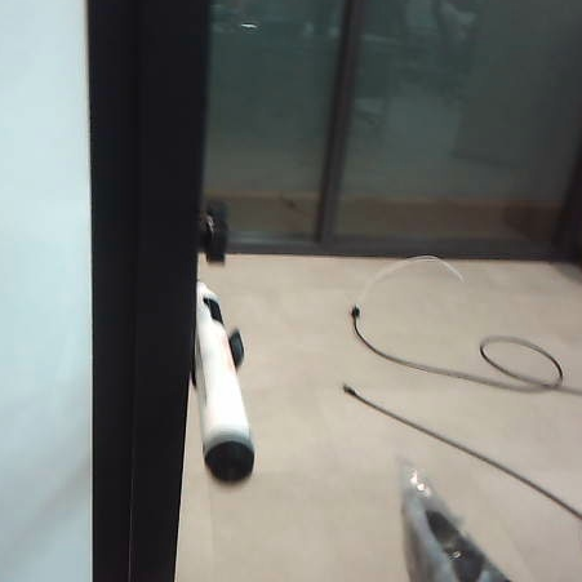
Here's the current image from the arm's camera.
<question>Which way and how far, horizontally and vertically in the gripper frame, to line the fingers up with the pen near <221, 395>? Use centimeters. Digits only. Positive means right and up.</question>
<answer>[0.5, -5.4]</answer>
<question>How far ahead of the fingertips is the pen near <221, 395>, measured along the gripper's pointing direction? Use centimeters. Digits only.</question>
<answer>8.1</answer>
